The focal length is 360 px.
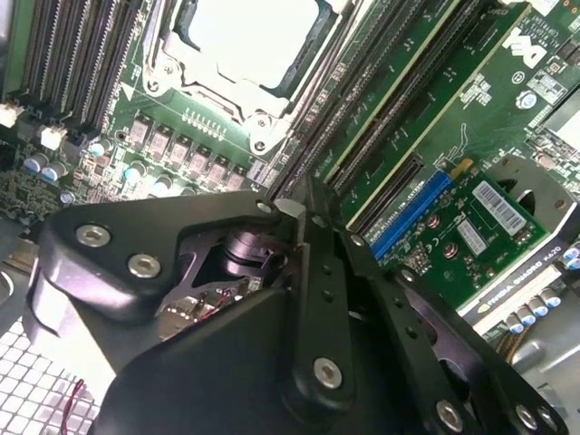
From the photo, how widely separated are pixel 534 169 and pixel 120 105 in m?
0.181

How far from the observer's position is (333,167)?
0.179 m

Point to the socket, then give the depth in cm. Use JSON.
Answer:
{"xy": [246, 44], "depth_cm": 14.9}

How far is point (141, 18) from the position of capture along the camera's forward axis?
15.1cm

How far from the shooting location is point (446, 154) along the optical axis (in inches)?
6.99

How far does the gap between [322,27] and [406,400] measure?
0.448 ft

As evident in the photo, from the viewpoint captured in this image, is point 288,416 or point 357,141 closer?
point 288,416

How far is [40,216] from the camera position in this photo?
8.16 inches

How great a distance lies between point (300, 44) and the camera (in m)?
0.149

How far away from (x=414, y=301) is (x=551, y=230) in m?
0.052

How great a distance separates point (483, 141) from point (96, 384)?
0.181 metres

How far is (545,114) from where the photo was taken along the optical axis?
0.541 ft

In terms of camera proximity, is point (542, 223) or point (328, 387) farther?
point (542, 223)

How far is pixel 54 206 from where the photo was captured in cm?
20.3

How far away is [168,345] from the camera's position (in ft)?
0.208

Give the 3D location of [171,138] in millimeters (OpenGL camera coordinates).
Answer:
(-58, 38, -178)

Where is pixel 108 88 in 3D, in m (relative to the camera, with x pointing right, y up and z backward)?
(-0.084, 0.059, -0.166)

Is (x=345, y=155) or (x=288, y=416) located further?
(x=345, y=155)
